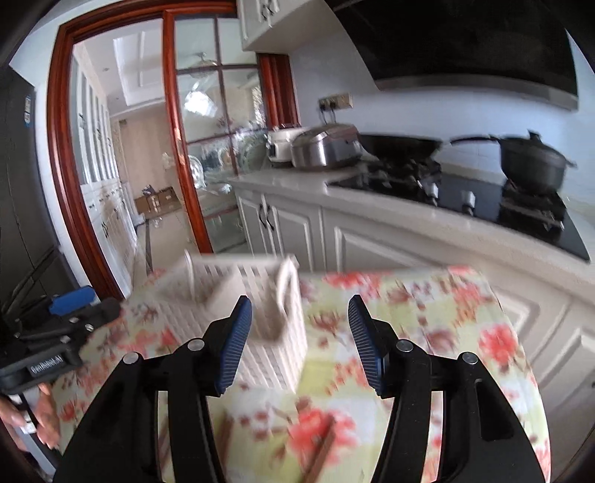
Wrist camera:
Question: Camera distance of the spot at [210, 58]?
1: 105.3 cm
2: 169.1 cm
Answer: 1: 105.3 cm

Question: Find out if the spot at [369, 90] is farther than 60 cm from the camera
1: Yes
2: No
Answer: 1: Yes

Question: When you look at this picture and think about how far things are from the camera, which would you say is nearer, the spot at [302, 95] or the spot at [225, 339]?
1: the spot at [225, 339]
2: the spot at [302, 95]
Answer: 1: the spot at [225, 339]

